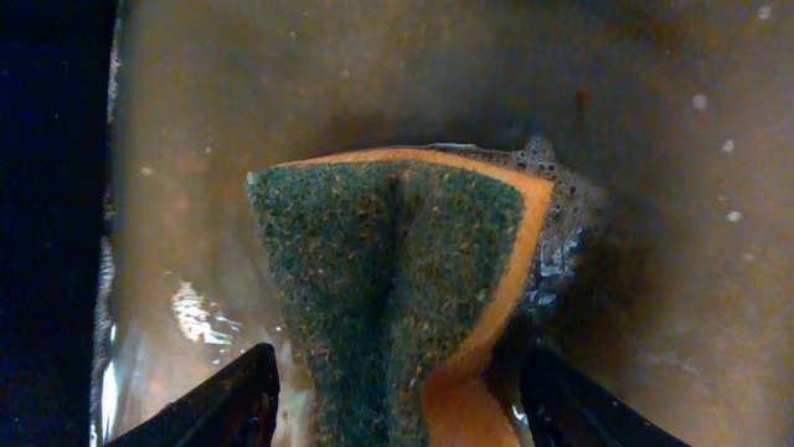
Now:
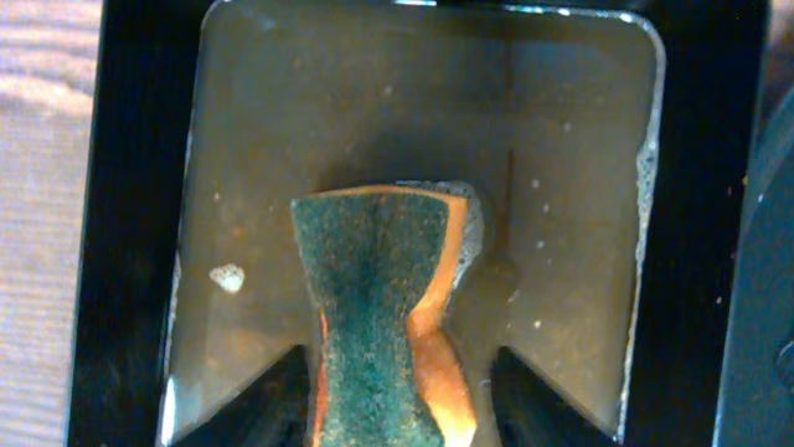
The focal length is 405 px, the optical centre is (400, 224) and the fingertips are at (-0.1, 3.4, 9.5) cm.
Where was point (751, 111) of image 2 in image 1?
out of view
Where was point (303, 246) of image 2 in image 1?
[269, 252]
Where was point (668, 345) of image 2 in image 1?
out of view
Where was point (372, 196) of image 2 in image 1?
[390, 168]
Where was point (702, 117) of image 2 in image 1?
out of view
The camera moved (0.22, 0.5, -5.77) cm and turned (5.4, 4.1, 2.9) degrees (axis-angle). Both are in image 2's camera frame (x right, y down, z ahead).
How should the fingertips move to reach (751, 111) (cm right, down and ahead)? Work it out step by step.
In image 1: out of view, so can't triangulate
Estimated depth ≈ 10.5 cm
Right of the camera = (x - centre x) × depth / focal length = (751 - 400) × 10.5 / 405 = 9.1 cm
Down from the camera = (y - centre y) × depth / focal length = (111 - 224) × 10.5 / 405 = -2.9 cm
From the fingertips = (right, down, depth) - fingertips = (9.1, -2.9, 10.5) - (-0.1, 3.4, 9.5) = (9.2, -6.3, 1.0) cm
If I closed now, would that point be between the fingertips? no
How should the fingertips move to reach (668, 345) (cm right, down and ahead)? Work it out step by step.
In image 1: out of view, so can't triangulate
Estimated depth ≈ 12.7 cm
Right of the camera = (x - centre x) × depth / focal length = (668 - 400) × 12.7 / 405 = 8.4 cm
Down from the camera = (y - centre y) × depth / focal length = (345 - 224) × 12.7 / 405 = 3.8 cm
From the fingertips = (right, down, depth) - fingertips = (8.4, 3.8, 12.7) - (-0.1, 3.4, 9.5) = (8.5, 0.4, 3.2) cm
If I closed now, would that point be between the fingertips? no
